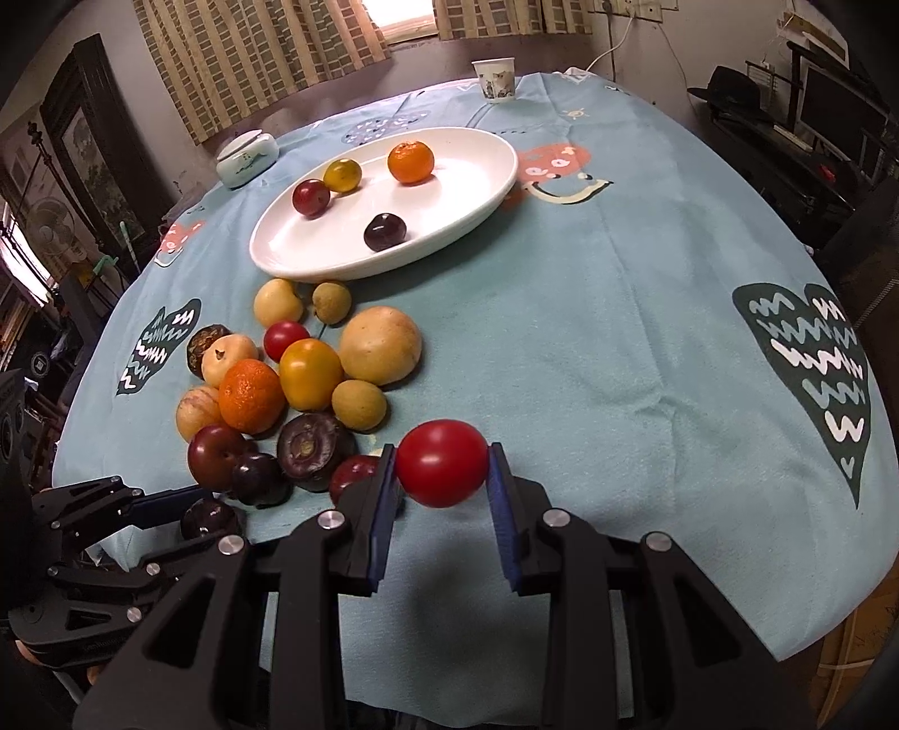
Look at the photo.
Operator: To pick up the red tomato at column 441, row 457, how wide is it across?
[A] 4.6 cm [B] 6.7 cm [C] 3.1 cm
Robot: [C]
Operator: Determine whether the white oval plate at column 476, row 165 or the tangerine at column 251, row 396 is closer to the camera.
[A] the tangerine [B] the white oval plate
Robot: [A]
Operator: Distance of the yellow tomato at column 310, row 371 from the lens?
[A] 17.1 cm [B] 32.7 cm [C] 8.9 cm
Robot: [A]
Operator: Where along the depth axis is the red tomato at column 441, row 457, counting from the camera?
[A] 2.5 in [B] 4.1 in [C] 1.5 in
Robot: [B]
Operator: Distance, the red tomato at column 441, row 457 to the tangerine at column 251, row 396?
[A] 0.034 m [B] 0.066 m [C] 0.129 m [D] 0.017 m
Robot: [C]
